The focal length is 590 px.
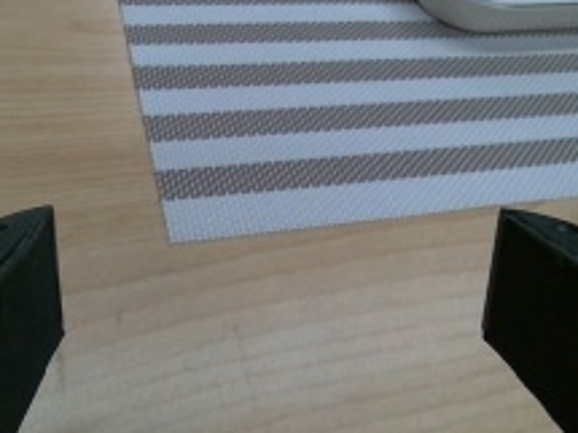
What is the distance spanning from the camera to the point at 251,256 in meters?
0.168

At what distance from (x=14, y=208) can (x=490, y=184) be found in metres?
0.155

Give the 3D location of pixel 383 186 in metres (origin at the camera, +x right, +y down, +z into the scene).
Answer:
(0.030, -0.010, 0.196)

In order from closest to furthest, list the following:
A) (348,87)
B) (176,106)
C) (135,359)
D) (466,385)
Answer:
(135,359), (466,385), (176,106), (348,87)

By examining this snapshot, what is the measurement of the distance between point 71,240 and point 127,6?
103 mm

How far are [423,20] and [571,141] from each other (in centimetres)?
7.7

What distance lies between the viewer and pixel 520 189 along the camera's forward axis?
0.693 ft

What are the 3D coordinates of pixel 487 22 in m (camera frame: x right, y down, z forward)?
(0.081, -0.080, 0.251)

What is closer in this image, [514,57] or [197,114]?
[197,114]

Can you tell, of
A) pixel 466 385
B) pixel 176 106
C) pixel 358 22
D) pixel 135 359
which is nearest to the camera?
pixel 135 359

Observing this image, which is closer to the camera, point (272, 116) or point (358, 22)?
point (272, 116)

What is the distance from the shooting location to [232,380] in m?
0.147

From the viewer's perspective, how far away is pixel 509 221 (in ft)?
0.311

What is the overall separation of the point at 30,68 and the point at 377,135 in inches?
4.75

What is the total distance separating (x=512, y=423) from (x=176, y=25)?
0.558 feet

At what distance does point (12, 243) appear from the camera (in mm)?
77

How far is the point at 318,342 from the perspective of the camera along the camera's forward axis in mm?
159

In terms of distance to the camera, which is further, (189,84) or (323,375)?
(189,84)

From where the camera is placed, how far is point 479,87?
0.238 m

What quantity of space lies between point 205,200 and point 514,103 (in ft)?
0.441

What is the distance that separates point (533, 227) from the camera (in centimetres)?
9.2

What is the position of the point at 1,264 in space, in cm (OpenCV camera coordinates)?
(-3.8, 0.6, 7.3)

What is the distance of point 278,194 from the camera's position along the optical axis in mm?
183
